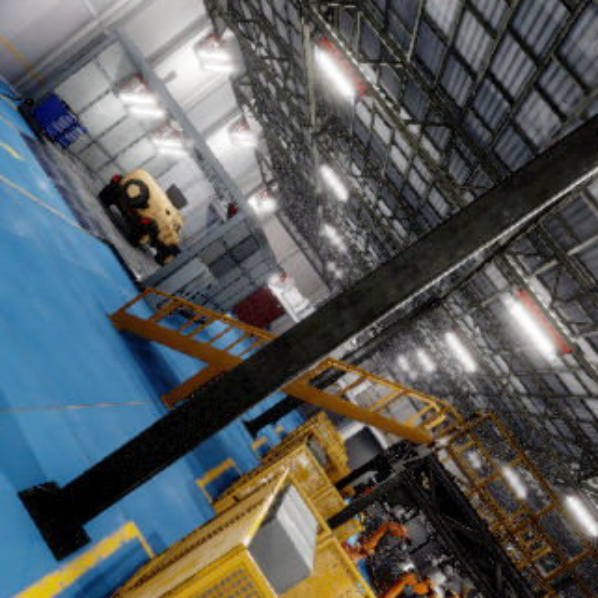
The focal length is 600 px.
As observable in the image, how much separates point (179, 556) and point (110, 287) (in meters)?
11.3

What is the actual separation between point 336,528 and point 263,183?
37.1 m

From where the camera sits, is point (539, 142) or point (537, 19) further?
point (539, 142)

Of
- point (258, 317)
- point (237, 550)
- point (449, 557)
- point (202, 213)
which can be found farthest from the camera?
point (258, 317)

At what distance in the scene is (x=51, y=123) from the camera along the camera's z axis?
20.2m

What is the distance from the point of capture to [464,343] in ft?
69.4

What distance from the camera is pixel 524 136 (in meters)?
12.4

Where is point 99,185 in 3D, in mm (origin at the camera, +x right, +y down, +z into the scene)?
(-8597, -4723, 25176)

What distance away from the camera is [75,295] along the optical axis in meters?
12.3

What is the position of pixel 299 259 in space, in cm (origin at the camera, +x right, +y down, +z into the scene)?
(-29, -314, 5317)

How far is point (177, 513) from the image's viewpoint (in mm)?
9592

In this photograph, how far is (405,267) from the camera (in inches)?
242

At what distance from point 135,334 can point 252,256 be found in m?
9.25

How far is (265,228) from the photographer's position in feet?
176

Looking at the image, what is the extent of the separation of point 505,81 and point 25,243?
965 cm

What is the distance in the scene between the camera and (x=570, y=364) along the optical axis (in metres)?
17.6

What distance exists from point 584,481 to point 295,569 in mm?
17816

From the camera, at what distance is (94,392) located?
31.8 feet

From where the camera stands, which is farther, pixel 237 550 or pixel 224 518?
pixel 224 518

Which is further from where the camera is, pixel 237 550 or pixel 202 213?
pixel 202 213

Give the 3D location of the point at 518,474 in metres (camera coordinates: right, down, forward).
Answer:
(9.83, 8.12, 27.65)

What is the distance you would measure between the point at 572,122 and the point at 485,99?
2.51 m

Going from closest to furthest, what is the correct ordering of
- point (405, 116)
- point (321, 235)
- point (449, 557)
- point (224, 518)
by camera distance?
point (224, 518) < point (449, 557) < point (405, 116) < point (321, 235)
